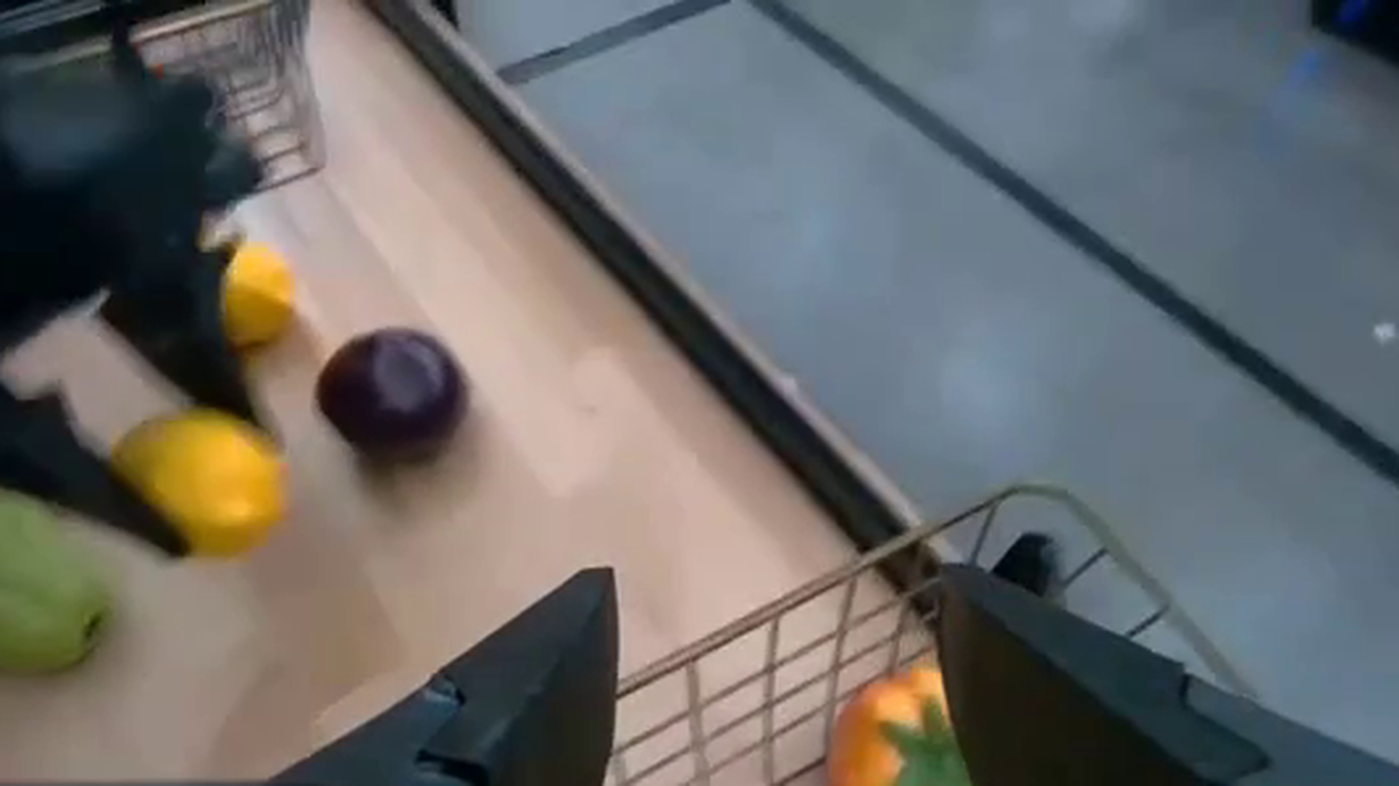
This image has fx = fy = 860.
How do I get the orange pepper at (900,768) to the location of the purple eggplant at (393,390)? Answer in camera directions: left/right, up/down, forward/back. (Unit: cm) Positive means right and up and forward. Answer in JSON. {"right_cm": -20.9, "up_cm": 14.2, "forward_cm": 9.0}
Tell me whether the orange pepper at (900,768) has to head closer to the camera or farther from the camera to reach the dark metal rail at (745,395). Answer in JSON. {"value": "farther"}
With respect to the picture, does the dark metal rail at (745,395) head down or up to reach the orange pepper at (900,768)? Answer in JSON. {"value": "down"}
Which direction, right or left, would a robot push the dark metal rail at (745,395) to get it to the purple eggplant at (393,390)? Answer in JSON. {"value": "left"}
